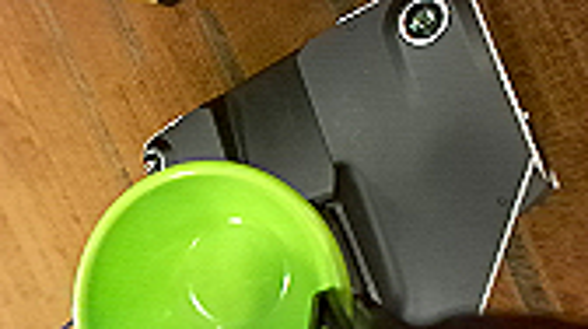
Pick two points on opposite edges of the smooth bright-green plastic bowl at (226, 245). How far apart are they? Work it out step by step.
Actual size ≈ 11.6 cm
Endpoints: (85, 245), (337, 245)
Size in the image = 337 − 85 = 252 px
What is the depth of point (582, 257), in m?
0.58
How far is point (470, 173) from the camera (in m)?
0.38
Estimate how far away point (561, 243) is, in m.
0.59
